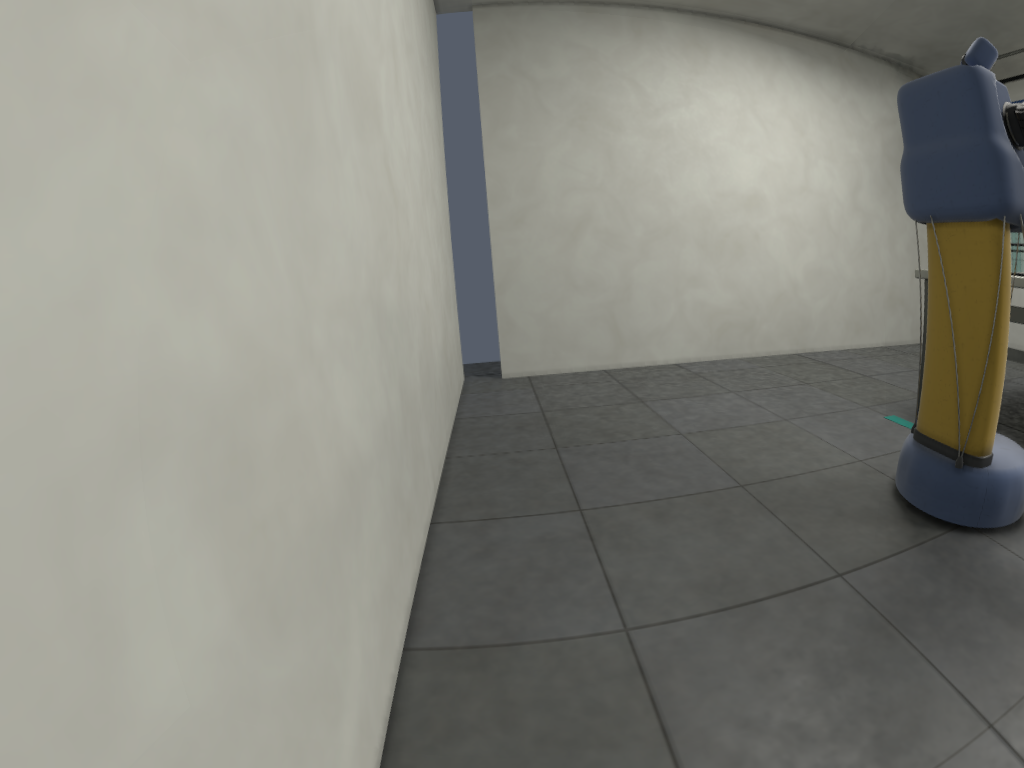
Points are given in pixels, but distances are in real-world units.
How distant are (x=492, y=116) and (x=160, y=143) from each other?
3.460 metres

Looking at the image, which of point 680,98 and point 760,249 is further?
point 760,249

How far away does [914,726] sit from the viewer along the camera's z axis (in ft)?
1.554

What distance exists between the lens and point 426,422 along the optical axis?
5.504ft

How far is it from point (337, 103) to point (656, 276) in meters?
3.154

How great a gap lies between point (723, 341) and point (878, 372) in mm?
1332

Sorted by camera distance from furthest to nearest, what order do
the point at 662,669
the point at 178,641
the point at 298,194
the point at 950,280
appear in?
the point at 950,280 → the point at 662,669 → the point at 298,194 → the point at 178,641

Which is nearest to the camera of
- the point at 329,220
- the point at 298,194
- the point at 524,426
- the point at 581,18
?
the point at 298,194

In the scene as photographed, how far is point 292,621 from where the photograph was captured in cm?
47.3

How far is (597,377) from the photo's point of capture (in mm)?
3442

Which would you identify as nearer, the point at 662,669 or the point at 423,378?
the point at 662,669

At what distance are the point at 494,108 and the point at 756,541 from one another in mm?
3354

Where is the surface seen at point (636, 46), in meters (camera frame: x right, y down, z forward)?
(1.016, -2.753, 3.118)

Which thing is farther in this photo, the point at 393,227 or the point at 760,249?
the point at 760,249

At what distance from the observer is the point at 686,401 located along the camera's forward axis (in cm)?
264.3

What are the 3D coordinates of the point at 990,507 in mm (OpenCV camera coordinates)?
(1442, 372, 879)

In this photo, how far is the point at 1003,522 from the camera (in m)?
0.862

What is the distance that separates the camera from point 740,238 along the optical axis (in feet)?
11.499

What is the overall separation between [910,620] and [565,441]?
163.4 cm

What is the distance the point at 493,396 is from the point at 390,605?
2.273 metres

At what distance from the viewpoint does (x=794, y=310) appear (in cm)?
365.7

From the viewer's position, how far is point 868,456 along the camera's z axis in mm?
1586

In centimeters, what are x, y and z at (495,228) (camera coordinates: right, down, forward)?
(-12.3, -115.8, 341.9)
